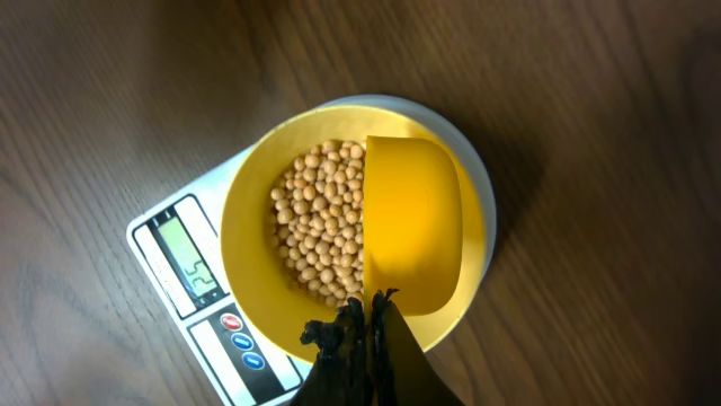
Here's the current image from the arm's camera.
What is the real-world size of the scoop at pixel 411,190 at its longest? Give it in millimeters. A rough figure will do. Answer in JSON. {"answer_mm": 60}
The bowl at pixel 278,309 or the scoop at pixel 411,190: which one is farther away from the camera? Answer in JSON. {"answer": "bowl"}
